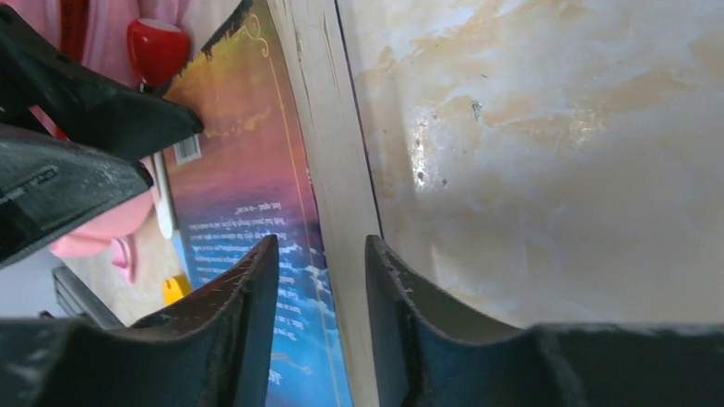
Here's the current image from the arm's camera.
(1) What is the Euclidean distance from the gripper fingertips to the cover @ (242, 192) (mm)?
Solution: 57
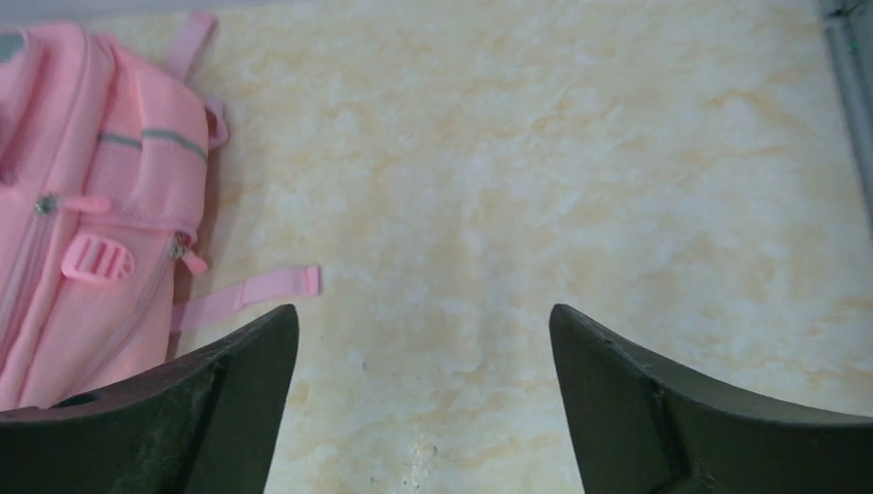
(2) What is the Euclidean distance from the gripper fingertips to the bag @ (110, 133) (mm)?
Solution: 358
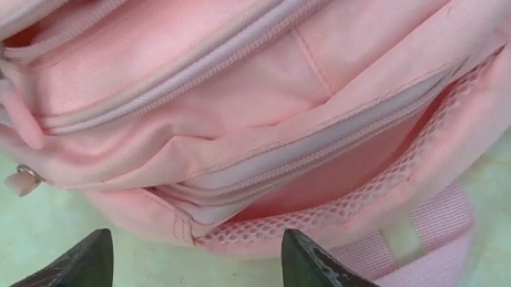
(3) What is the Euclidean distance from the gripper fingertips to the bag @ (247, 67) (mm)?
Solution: 57
